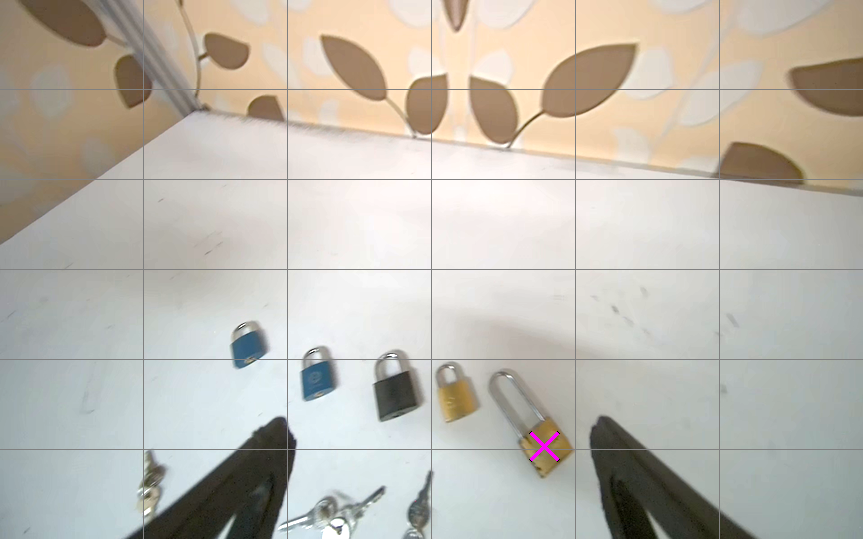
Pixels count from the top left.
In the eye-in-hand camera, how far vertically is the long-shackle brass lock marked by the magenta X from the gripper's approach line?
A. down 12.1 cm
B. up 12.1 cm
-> A
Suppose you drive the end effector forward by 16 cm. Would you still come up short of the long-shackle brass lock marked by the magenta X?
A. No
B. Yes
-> A
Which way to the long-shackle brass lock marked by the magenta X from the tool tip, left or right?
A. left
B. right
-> B
